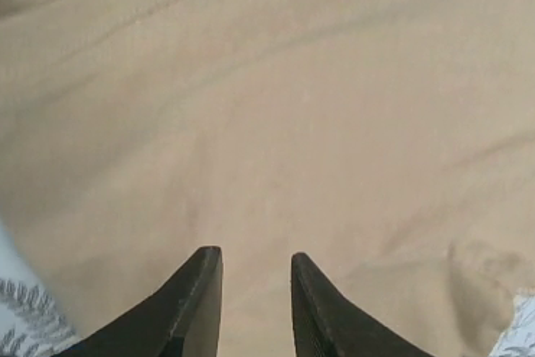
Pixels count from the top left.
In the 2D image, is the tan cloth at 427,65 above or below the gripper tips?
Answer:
The tan cloth at 427,65 appears above the gripper tips in the 2D image.
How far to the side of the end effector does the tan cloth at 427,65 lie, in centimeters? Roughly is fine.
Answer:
About 7 centimeters to the right, I think.
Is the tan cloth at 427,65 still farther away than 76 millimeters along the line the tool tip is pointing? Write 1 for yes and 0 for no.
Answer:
1
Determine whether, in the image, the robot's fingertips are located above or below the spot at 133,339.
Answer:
The robot's fingertips appear above the spot at 133,339 in the image.
